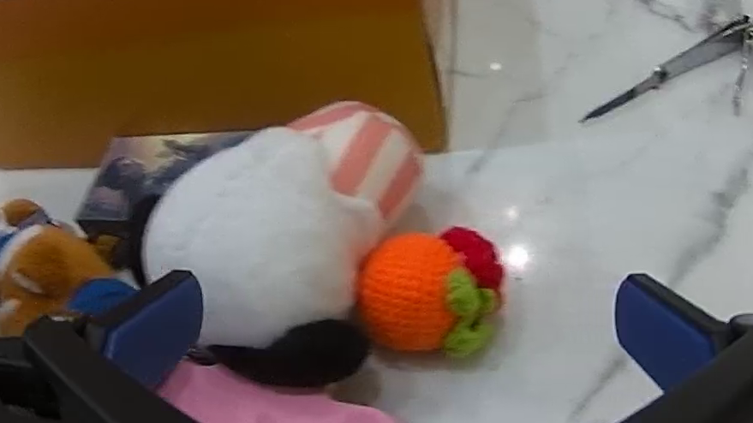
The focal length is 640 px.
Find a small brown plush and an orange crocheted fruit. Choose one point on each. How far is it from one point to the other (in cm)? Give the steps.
Small brown plush: pixel (45, 264), depth ≈ 18.9 cm
Orange crocheted fruit: pixel (414, 289), depth ≈ 20.8 cm
Offset in the image plane ≈ 12.5 cm
Depth offset = 20.8 − 18.9 = 1.9 cm
Distance = √(offset in the image plane² + depth offset²) = √(12.5² + 1.9²) = 12.6 cm
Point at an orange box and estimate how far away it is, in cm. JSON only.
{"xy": [200, 54], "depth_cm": 27.4}
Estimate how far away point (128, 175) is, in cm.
29.3
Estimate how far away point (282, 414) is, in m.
0.194
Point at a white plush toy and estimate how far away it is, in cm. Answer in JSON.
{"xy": [259, 234], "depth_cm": 20.1}
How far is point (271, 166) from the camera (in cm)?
21.5
